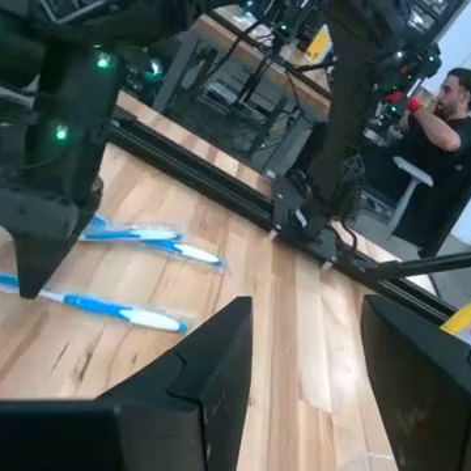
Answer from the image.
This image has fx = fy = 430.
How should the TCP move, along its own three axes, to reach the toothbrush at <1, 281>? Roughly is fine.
left 24 cm, then down 10 cm, then forward 22 cm
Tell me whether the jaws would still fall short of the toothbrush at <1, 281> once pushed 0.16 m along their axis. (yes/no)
yes
